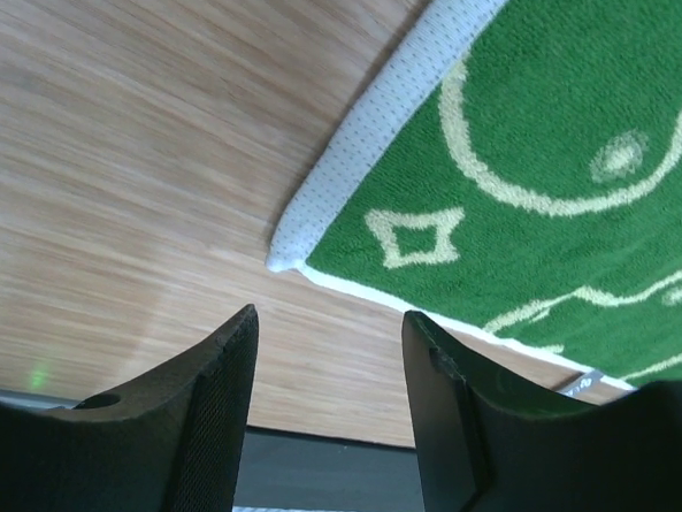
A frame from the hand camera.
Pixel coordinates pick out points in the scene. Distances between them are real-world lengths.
Euclidean distance the spot at (x=569, y=23) to the spot at (x=664, y=7):
2.8 centimeters
camera range to the spot at (x=546, y=257):
19.7 centimeters
the spot at (x=315, y=75) vs the spot at (x=240, y=498) farther:
the spot at (x=240, y=498)
the spot at (x=569, y=23) camera distance:
12.7 centimeters
d(the spot at (x=240, y=498), the spot at (x=556, y=318)):
25.3 centimeters
the spot at (x=664, y=7) depth (from camera):
12.8 centimeters
more distant of the spot at (x=556, y=318) / the spot at (x=77, y=36):
the spot at (x=556, y=318)
3D dist the spot at (x=546, y=257) to the spot at (x=315, y=75):
13.0 centimeters
